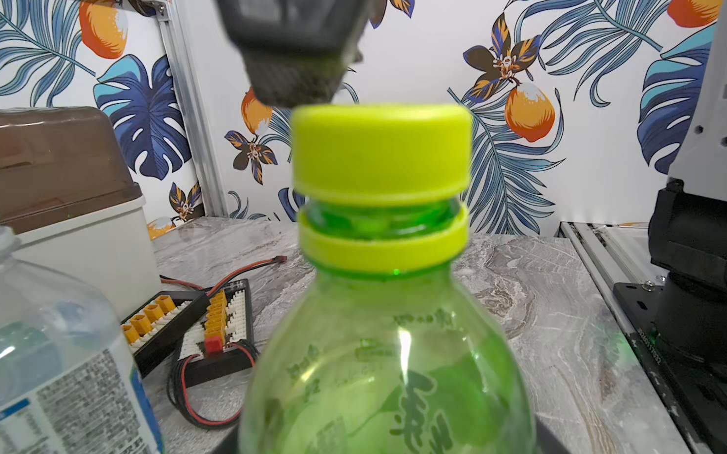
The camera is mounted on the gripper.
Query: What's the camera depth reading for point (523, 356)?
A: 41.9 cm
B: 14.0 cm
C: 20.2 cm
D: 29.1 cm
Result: D: 29.1 cm
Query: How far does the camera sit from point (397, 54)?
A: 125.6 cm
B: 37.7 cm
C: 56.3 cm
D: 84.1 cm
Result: C: 56.3 cm
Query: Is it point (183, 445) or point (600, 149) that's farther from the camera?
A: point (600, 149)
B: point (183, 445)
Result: A: point (600, 149)
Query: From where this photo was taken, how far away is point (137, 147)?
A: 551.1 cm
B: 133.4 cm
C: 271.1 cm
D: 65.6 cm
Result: D: 65.6 cm
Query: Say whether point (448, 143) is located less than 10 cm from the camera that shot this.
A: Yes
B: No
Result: A: Yes
